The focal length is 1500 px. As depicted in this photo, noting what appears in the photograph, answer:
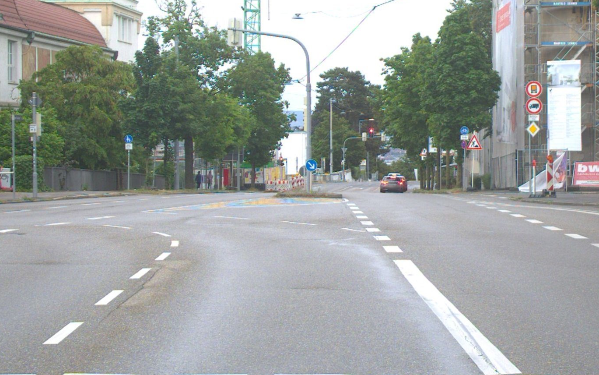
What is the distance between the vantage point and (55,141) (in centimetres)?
6781

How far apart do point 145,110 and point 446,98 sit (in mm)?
15570

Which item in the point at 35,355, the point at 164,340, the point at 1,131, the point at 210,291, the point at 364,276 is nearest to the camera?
the point at 35,355

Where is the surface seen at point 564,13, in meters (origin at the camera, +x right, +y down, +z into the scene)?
(13.68, -8.91, 77.01)

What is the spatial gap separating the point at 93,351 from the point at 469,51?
65612 mm

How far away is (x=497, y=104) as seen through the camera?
252 ft

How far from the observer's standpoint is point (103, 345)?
11.8 m

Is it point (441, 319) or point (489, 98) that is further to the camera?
point (489, 98)

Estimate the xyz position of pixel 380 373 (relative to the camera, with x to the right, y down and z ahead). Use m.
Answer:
(0.55, 1.25, 10.15)

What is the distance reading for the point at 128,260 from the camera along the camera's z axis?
20.8 meters

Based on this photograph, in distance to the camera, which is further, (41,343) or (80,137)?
(80,137)

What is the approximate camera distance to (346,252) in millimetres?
22375

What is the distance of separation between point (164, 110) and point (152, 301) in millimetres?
63297

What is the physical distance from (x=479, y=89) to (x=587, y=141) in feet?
22.6

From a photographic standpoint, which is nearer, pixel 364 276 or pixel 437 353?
pixel 437 353

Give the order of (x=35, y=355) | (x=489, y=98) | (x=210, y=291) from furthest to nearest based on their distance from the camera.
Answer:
(x=489, y=98) > (x=210, y=291) > (x=35, y=355)

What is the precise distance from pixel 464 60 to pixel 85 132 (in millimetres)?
20348

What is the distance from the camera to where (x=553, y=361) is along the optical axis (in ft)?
35.5

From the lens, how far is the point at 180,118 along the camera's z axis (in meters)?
78.7

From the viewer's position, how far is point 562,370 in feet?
34.0

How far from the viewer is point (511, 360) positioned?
35.7ft

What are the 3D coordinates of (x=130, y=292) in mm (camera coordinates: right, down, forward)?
(-1780, 1099, 15888)

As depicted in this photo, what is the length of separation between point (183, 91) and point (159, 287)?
63.2m
